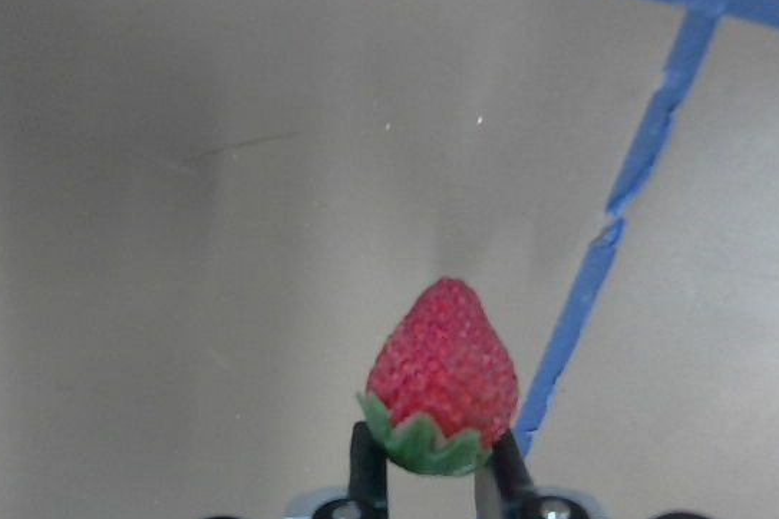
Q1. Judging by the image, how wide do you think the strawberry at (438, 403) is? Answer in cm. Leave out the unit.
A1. 3.3

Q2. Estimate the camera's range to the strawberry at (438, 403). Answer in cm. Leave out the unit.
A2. 13.7

